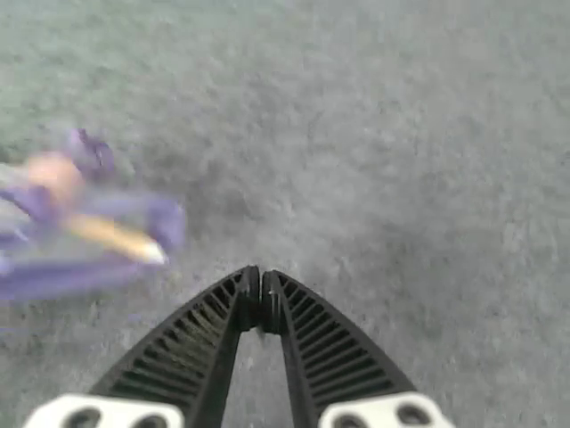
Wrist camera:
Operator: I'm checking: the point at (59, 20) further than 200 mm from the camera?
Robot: yes
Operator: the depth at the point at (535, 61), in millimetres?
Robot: 371 mm
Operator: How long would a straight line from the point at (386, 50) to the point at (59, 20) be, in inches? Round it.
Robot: 11 in
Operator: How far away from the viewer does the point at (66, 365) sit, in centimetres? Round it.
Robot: 26 cm
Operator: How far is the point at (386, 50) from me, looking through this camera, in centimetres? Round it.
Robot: 35 cm
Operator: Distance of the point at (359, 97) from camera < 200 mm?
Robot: no
